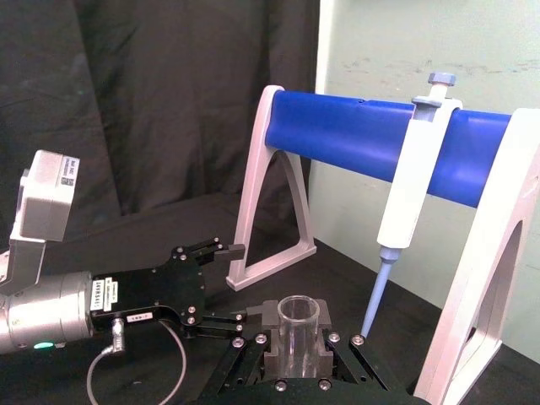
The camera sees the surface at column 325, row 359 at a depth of 128 millimetres.
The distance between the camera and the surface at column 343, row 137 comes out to 339 millimetres.
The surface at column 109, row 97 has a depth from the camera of 611 millimetres.
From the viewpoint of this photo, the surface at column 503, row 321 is 347 millimetres away.
